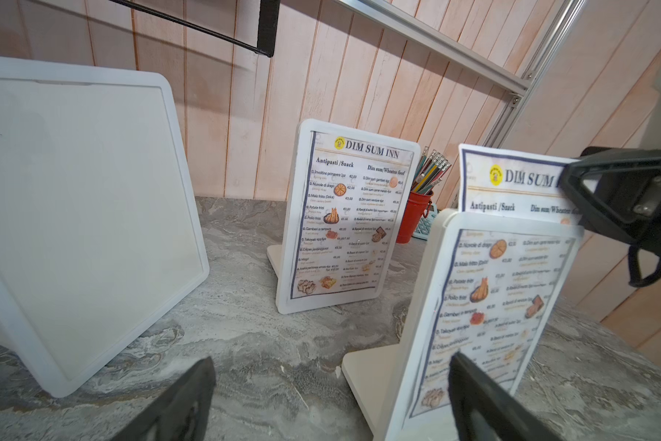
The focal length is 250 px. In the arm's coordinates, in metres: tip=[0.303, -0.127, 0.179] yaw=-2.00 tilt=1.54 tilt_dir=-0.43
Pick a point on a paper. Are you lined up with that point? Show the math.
Paper: at (509, 186)
Going straight down, the gripper lands: below the image
Gap right in the image ≈ 0.091 m
Gap up in the image ≈ 0.079 m
Image right, in the arm's axes = (cos(yaw), sin(yaw)) = (cos(-2.00), sin(-2.00)) = (-0.416, -0.909)
Image up, in the arm's axes = (-sin(yaw), cos(yaw)) = (0.909, -0.416)
Move = gap right × image right + gap up × image up = 0.091 × (-0.416, -0.909) + 0.079 × (0.909, -0.416) = (0.034, -0.116) m
Target = tip + move = (0.303, -0.127) + (0.034, -0.116) = (0.337, -0.243) m
Length of the move = √(0.034² + (-0.116)²) = 0.121 m
Lined up (within 0.02 m)? 0.121 ≥ 0.02, so no
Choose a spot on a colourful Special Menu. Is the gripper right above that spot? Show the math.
Colourful Special Menu: at (357, 172)
Going straight down, the gripper lands: below the image
Gap right in the image ≈ 0.025 m
Gap up in the image ≈ 0.204 m
Image right, in the arm's axes = (cos(yaw), sin(yaw)) = (cos(-2.00), sin(-2.00)) = (-0.416, -0.909)
Image up, in the arm's axes = (-sin(yaw), cos(yaw)) = (0.909, -0.416)
Move = gap right × image right + gap up × image up = 0.025 × (-0.416, -0.909) + 0.204 × (0.909, -0.416) = (0.175, -0.108) m
Target = tip + move = (0.303, -0.127) + (0.175, -0.108) = (0.478, -0.235) m
Length of the move = √(0.175² + (-0.108)²) = 0.206 m
Lined up (within 0.02 m)? 0.206 ≥ 0.02, so no
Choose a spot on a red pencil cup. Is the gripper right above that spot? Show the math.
Red pencil cup: at (419, 204)
Going straight down, the gripper lands: below the image
Gap right in the image ≈ 0.196 m
Gap up in the image ≈ 0.390 m
Image right, in the arm's axes = (cos(yaw), sin(yaw)) = (cos(-2.00), sin(-2.00)) = (-0.416, -0.909)
Image up, in the arm's axes = (-sin(yaw), cos(yaw)) = (0.909, -0.416)
Move = gap right × image right + gap up × image up = 0.196 × (-0.416, -0.909) + 0.390 × (0.909, -0.416) = (0.273, -0.340) m
Target = tip + move = (0.303, -0.127) + (0.273, -0.340) = (0.576, -0.467) m
Length of the move = √(0.273² + (-0.340)²) = 0.436 m
Lined up (within 0.02 m)? 0.436 ≥ 0.02, so no
